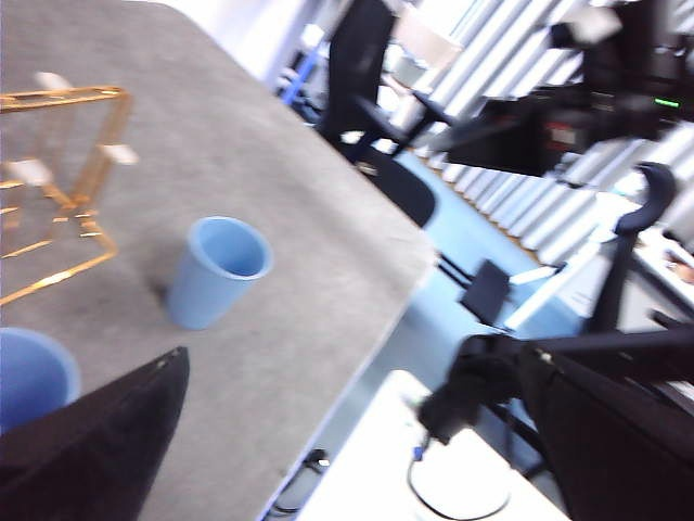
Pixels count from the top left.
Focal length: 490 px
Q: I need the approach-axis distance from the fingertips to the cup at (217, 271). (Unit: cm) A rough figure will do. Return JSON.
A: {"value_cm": 32}
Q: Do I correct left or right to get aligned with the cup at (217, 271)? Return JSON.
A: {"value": "left"}
